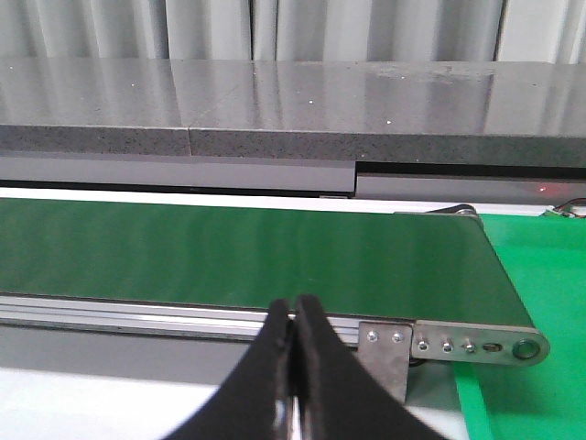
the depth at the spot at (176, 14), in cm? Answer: 112.9 centimetres
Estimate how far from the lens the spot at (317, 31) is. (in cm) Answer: 114.2 centimetres
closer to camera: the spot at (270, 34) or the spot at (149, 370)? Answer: the spot at (149, 370)
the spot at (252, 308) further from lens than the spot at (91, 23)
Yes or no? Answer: no
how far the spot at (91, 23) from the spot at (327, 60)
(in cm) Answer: 61.5 centimetres
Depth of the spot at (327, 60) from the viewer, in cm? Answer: 115.8 centimetres
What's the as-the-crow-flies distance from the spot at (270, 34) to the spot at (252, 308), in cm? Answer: 95.4 centimetres
